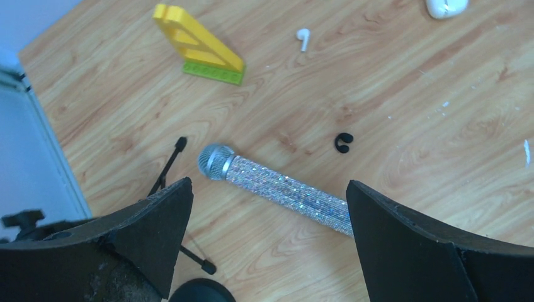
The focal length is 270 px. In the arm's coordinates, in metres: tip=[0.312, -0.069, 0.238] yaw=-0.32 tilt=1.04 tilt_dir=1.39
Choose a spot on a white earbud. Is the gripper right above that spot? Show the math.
White earbud: at (303, 34)
Where the gripper would land: (305, 188)
Error right in the image ≈ -0.004 m
Error up in the image ≈ 0.215 m
Image right, in the arm's axes = (cos(yaw), sin(yaw)) = (cos(-0.32), sin(-0.32)) = (0.949, -0.315)
Image up, in the arm's axes = (-sin(yaw), cos(yaw)) = (0.315, 0.949)
Move = error right · image right + error up · image up = -0.004 · (0.949, -0.315) + 0.215 · (0.315, 0.949) = (0.064, 0.205) m
Target = tip + move = (0.312, -0.069) + (0.064, 0.205) = (0.376, 0.136) m
Length of the move = √(0.064² + 0.205²) = 0.215 m
Lined up (within 0.02 m)? 0.215 ≥ 0.02, so no
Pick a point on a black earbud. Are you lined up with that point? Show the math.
Black earbud: at (344, 136)
Where the gripper would land: (305, 188)
Error right in the image ≈ 0.048 m
Error up in the image ≈ 0.069 m
Image right, in the arm's axes = (cos(yaw), sin(yaw)) = (cos(-0.32), sin(-0.32)) = (0.949, -0.315)
Image up, in the arm's axes = (-sin(yaw), cos(yaw)) = (0.315, 0.949)
Move = error right · image right + error up · image up = 0.048 · (0.949, -0.315) + 0.069 · (0.315, 0.949) = (0.067, 0.050) m
Target = tip + move = (0.312, -0.069) + (0.067, 0.050) = (0.379, -0.019) m
Length of the move = √(0.067² + 0.050²) = 0.084 m
Lined up (within 0.02 m)? 0.084 ≥ 0.02, so no
